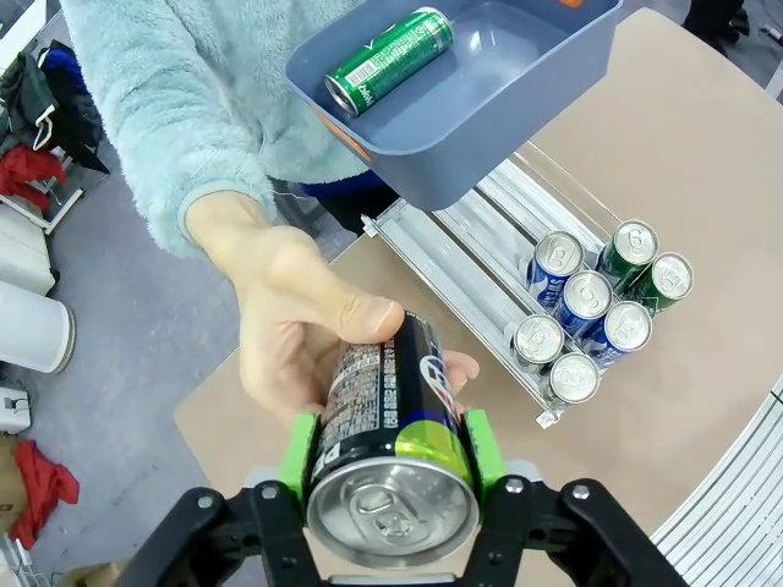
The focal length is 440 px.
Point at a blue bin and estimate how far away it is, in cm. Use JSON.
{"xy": [529, 49], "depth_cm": 38.2}
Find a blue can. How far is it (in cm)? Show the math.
Position in the image: (558, 256)
Endpoints: (533, 255), (568, 278)
Span in the image = sqrt((568 - 533)^2 + (278 - 255)^2) = 42 px
Physical span: about 4.4 cm
Distance = focal length * physical span / span in the image = 440 * 4.4 / 42 = 46.1 cm
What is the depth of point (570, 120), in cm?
62.2
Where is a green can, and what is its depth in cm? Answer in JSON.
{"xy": [417, 39], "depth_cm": 37.2}
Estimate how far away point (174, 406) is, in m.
1.631
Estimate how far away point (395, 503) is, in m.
0.111
